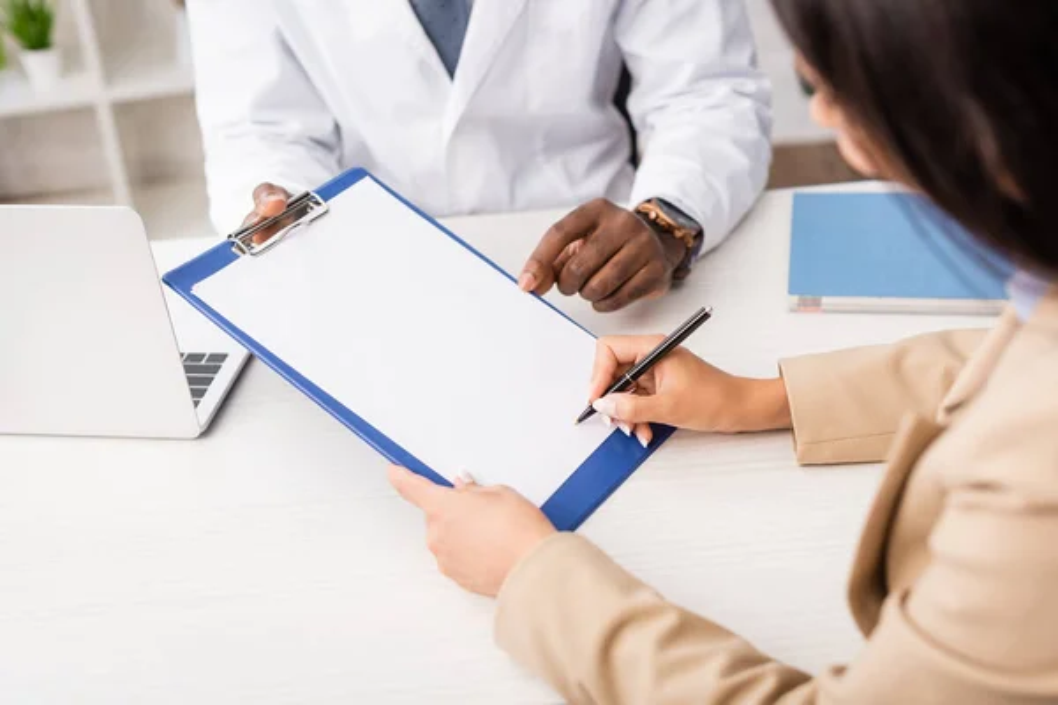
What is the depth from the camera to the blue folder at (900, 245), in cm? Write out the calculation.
Edges: (788, 264), (1011, 268)
Real size parallel to the image plane ≈ 21.6 cm
Apparent size = √((1011 − 788)² + (268 − 264)²) = 223 px
Focal length ≈ 1120 px
Distance = focal length × real size / apparent size = 1120 × 21.6 / 223 = 108.5 cm
